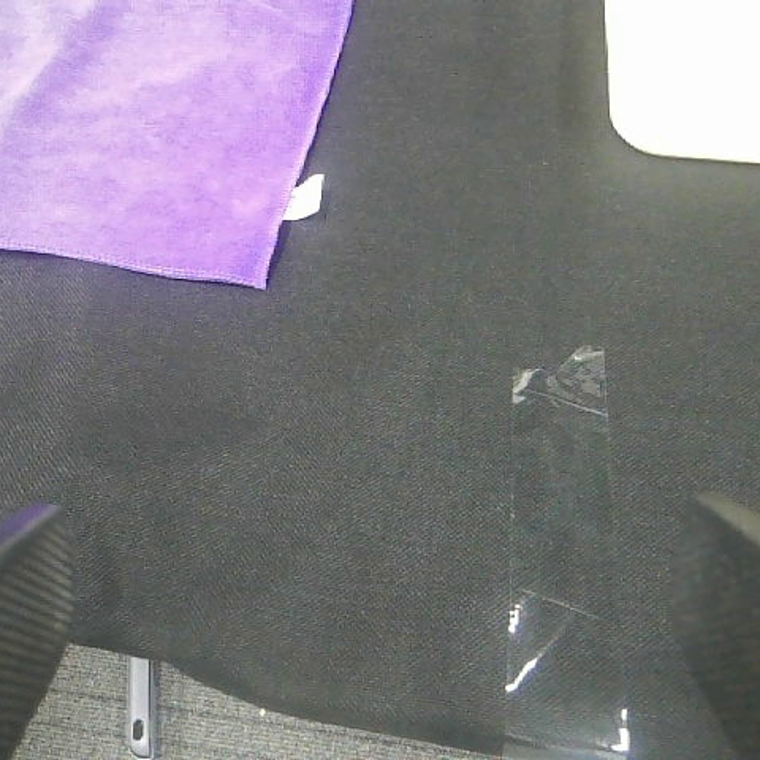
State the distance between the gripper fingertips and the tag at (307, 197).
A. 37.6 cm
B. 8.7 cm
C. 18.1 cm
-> A
